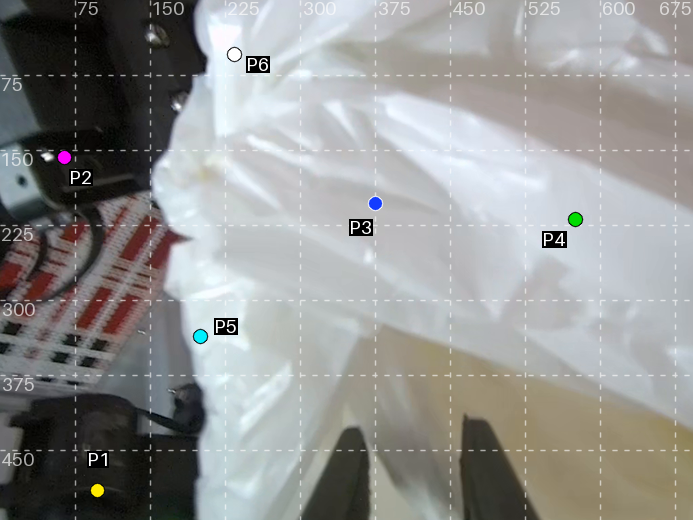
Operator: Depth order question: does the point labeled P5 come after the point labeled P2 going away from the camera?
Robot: no
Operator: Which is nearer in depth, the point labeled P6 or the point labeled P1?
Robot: the point labeled P6
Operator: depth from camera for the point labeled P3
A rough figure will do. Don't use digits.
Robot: three inches
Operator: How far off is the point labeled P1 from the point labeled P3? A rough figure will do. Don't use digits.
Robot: fourteen inches
